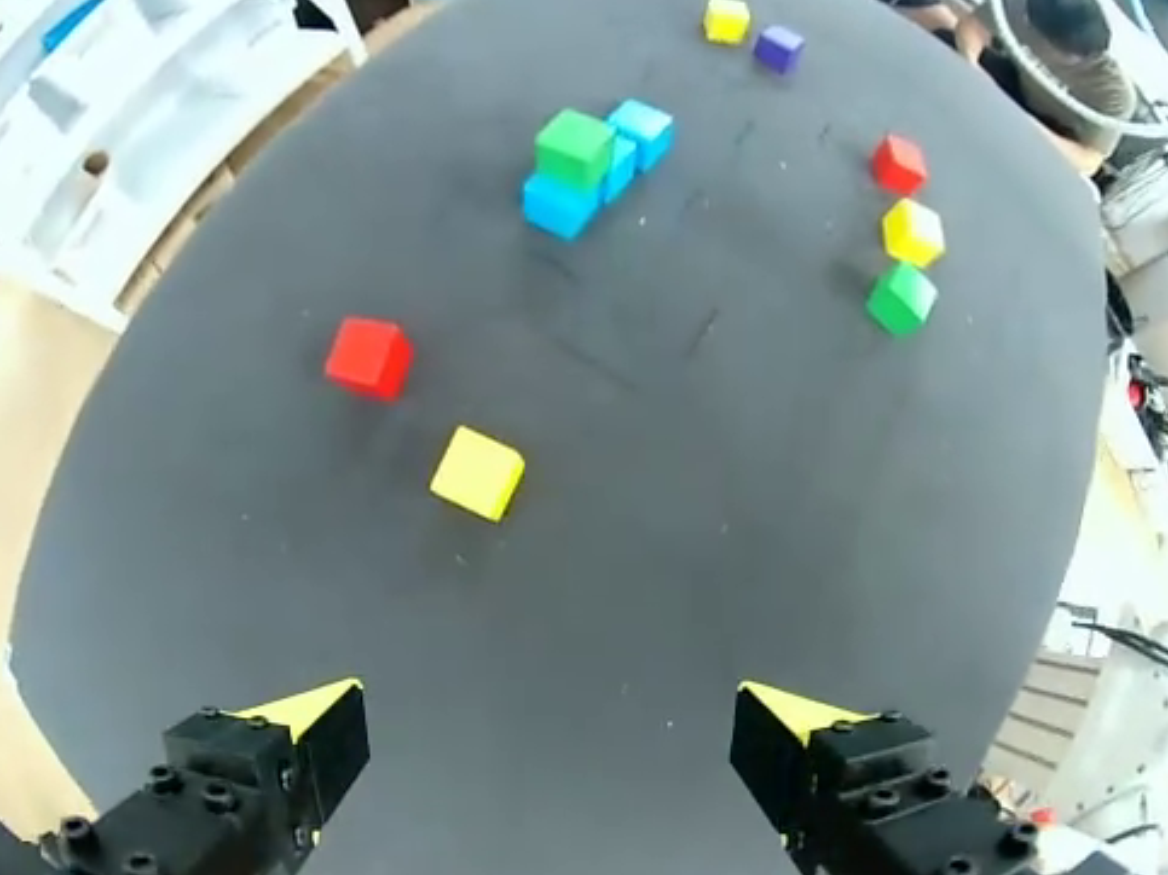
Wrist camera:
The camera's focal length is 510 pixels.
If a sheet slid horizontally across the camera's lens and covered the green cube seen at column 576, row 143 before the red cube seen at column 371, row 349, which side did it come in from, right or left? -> right
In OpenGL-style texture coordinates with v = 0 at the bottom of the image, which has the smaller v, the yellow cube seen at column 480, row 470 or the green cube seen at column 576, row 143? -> the yellow cube
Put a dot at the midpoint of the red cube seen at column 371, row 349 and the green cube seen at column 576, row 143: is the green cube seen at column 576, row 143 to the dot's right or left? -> right
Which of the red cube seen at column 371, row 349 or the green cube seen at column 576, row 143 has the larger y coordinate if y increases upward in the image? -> the green cube
